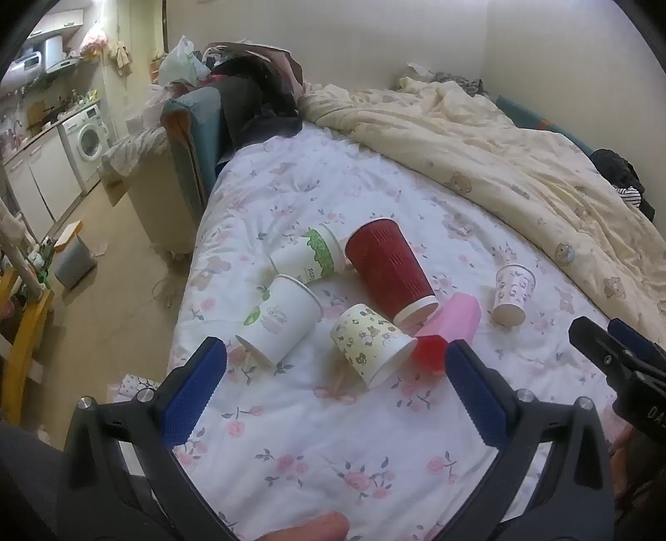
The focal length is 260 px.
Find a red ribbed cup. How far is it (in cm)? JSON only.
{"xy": [378, 250], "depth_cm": 30.8}
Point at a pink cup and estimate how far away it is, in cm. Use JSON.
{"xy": [456, 322], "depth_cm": 25.3}
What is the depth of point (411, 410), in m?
0.235
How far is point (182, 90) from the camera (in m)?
0.575
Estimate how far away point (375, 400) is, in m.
0.243
